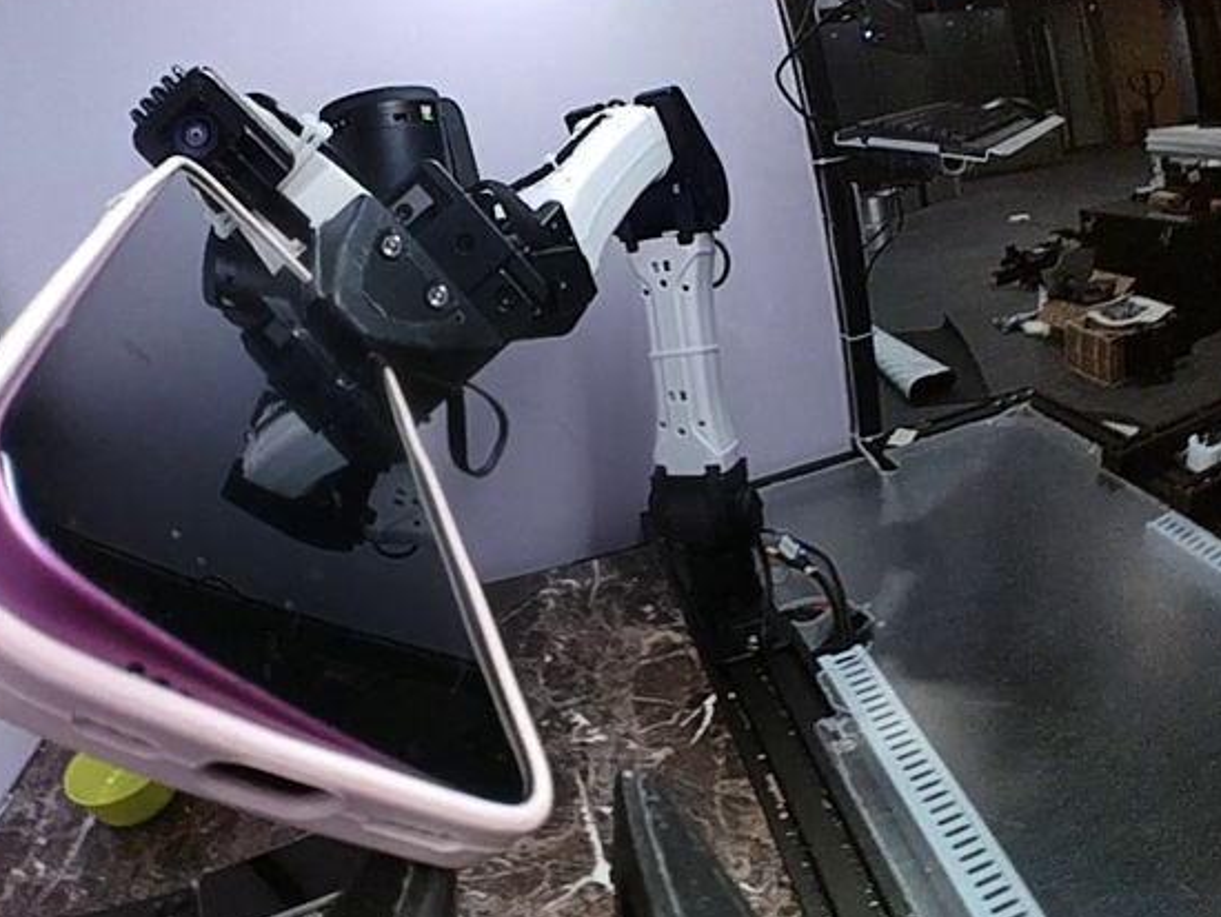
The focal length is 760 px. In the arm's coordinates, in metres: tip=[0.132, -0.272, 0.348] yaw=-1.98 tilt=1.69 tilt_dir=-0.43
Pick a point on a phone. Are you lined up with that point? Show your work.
Phone: pixel (89, 585)
Spot straight below the gripper: (537, 803)
Offset right in the image ≈ -0.023 m
Offset up in the image ≈ -0.024 m, ignoring height (the point only appears above the landing spot because of the viewpoint)
Image right, in the arm's axes = (cos(yaw), sin(yaw)) = (cos(-1.98), sin(-1.98)) = (-0.398, -0.917)
Image up, in the arm's axes = (-sin(yaw), cos(yaw)) = (0.917, -0.398)
Move = offset right · image right + offset up · image up = -0.023 · (-0.398, -0.917) + (-0.024) · (0.917, -0.398) = (-0.013, 0.031) m
New position = tip + move = (0.132, -0.272) + (-0.013, 0.031) = (0.119, -0.241) m
Length of the move = √((-0.013)² + 0.031²) = 0.034 m
Lined up (within 0.02 m)? 0.034 ≥ 0.02, so no
